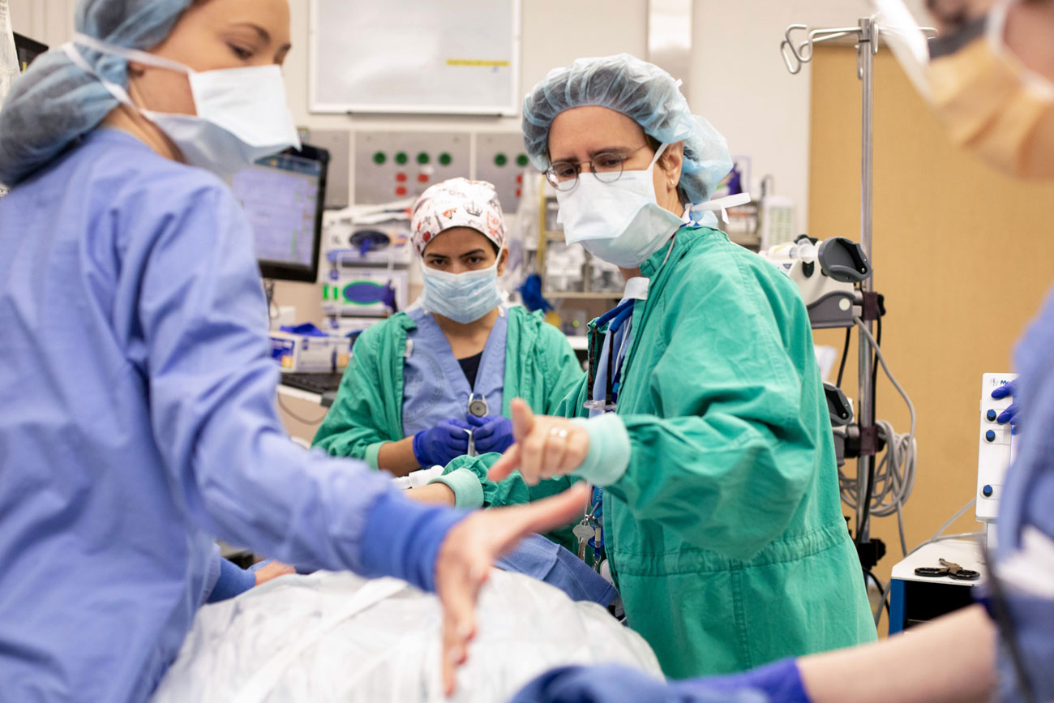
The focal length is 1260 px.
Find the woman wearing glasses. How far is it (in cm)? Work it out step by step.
Pixel: (687, 392)
Opposite edges: (594, 59), (763, 662)
Span in pixels = √((763 - 594)² + (662 - 59)²) = 626 px
Physical span ≈ 81.2 cm
Depth = focal length · physical span / span in pixels = 1260 · 81.2 / 626 = 163.4 cm
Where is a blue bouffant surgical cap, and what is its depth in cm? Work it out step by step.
Pixel: (636, 105)
Opposite edges: (540, 83), (727, 148)
Span in pixels = √((727 - 540)² + (148 - 83)²) = 198 px
Physical span ≈ 29.3 cm
Depth = focal length · physical span / span in pixels = 1260 · 29.3 / 198 = 186.5 cm
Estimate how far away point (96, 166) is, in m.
1.287
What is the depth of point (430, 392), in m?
2.591
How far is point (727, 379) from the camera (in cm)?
150.2
